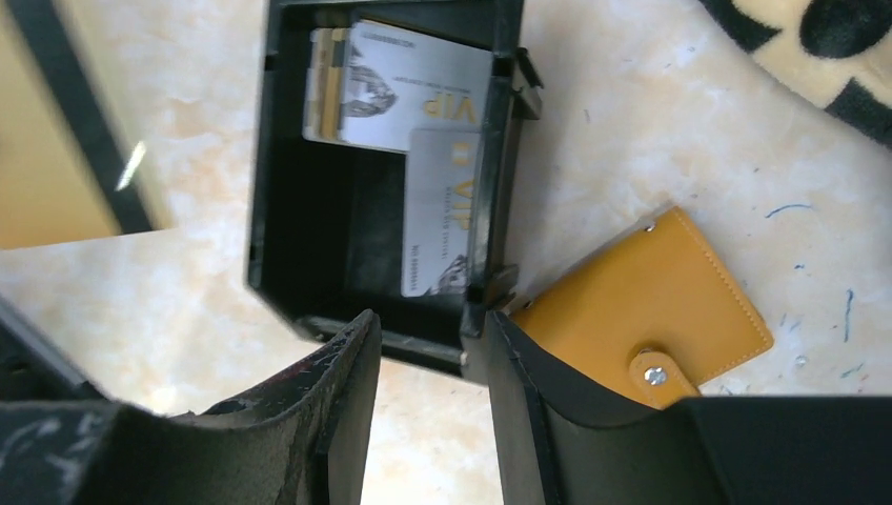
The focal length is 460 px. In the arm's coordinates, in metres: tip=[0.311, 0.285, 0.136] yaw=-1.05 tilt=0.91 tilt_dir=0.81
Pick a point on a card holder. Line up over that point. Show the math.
Card holder: pixel (648, 320)
Going straight down, the gripper lands at: (467, 305)
Error right in the image ≈ 0.072 m
Error up in the image ≈ -0.010 m
Image right, in the arm's axes = (cos(yaw), sin(yaw)) = (cos(-1.05), sin(-1.05)) = (0.498, -0.867)
Image up, in the arm's axes = (-sin(yaw), cos(yaw)) = (0.867, 0.498)
Move = error right × image right + error up × image up = 0.072 × (0.498, -0.867) + (-0.010) × (0.867, 0.498) = (0.027, -0.067) m
Target = tip + move = (0.311, 0.285) + (0.027, -0.067) = (0.338, 0.218) m
Length of the move = √(0.027² + (-0.067)²) = 0.072 m
Lined up before moving (within 0.02 m)? 0.072 ≥ 0.02, so no
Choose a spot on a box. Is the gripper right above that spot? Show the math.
Box: pixel (326, 216)
Going straight down, the gripper lands at: (467, 305)
Error right in the image ≈ -0.098 m
Error up in the image ≈ 0.041 m
Image right, in the arm's axes = (cos(yaw), sin(yaw)) = (cos(-1.05), sin(-1.05)) = (0.498, -0.867)
Image up, in the arm's axes = (-sin(yaw), cos(yaw)) = (0.867, 0.498)
Move = error right × image right + error up × image up = -0.098 × (0.498, -0.867) + 0.041 × (0.867, 0.498) = (-0.013, 0.105) m
Target = tip + move = (0.311, 0.285) + (-0.013, 0.105) = (0.298, 0.390) m
Length of the move = √((-0.013)² + 0.105²) = 0.106 m
Lined up (within 0.02 m)? 0.106 ≥ 0.02, so no
